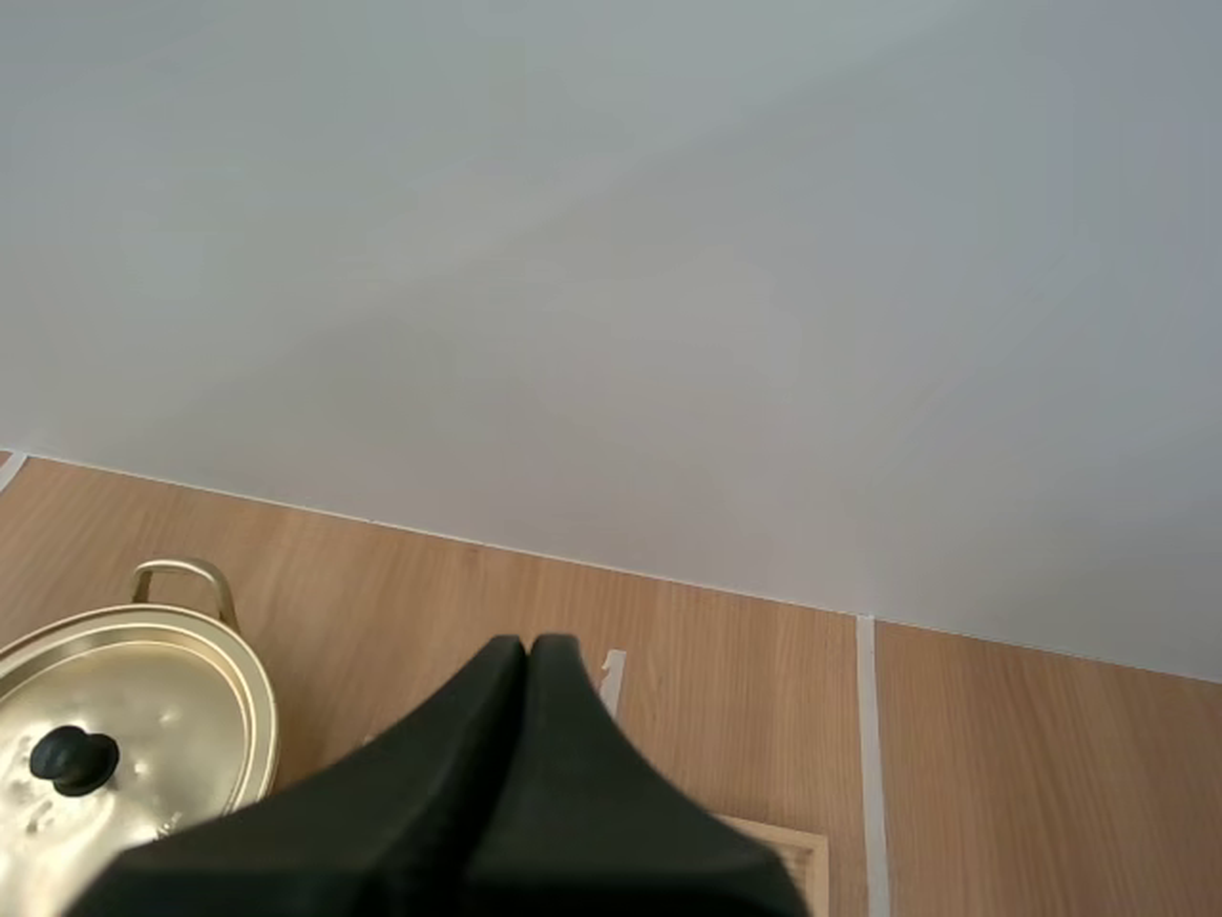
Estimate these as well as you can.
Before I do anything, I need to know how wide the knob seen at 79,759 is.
Around 3.3 cm.
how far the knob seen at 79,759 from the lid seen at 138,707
Around 4.0 cm.
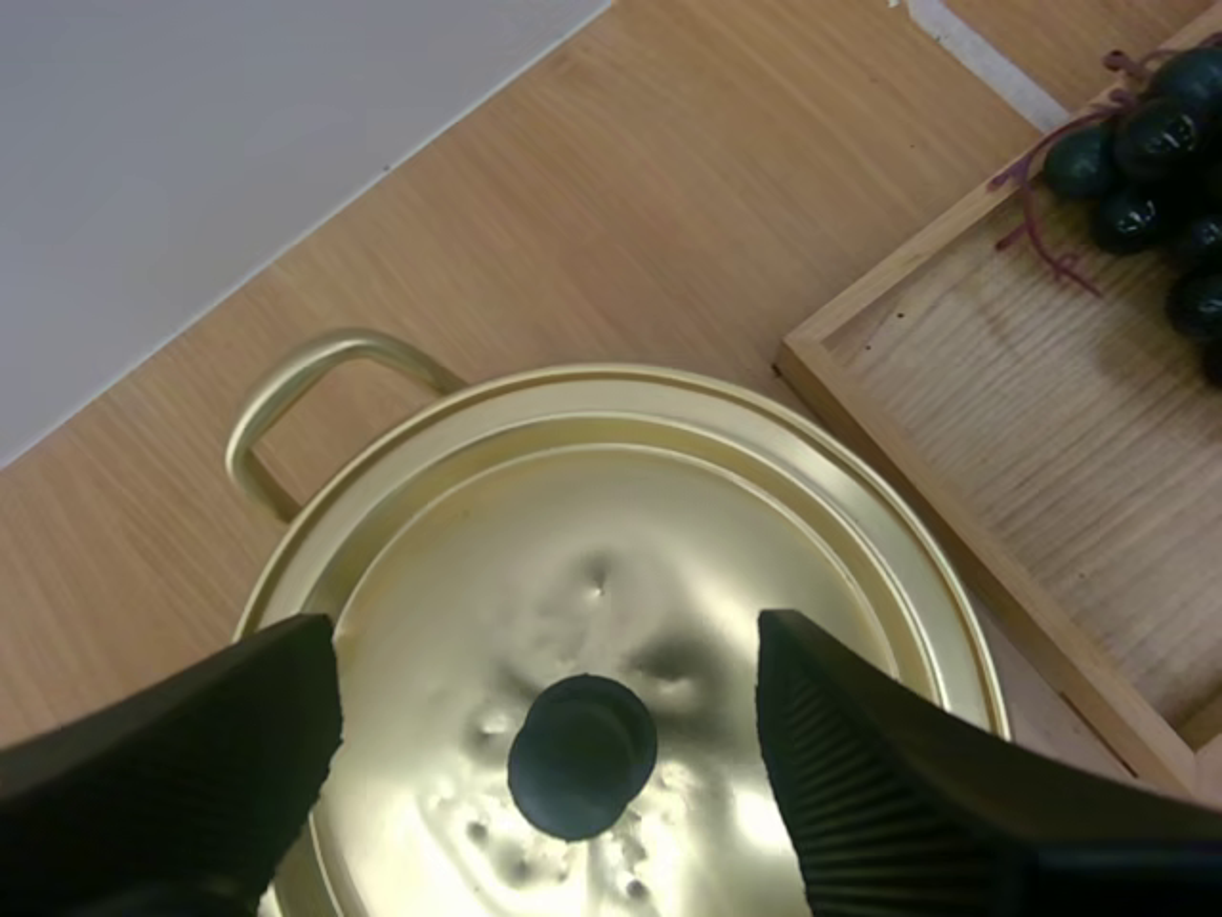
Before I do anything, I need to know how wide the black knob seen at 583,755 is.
Around 2.4 cm.
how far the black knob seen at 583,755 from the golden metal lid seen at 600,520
Around 5.6 cm.
